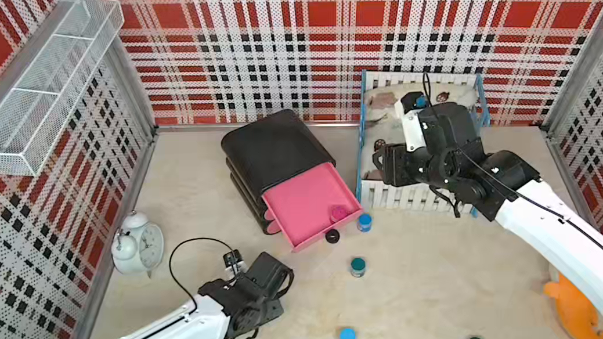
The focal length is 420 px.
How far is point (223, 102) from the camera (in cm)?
125.0
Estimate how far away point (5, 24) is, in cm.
73.9
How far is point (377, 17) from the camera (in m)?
1.02
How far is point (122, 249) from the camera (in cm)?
85.2
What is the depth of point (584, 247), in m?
0.47
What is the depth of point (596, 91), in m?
1.08
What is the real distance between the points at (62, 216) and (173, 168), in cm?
32.8
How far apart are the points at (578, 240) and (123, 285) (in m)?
0.86
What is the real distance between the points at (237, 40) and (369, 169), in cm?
47.0
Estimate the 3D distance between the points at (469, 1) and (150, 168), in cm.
91.0
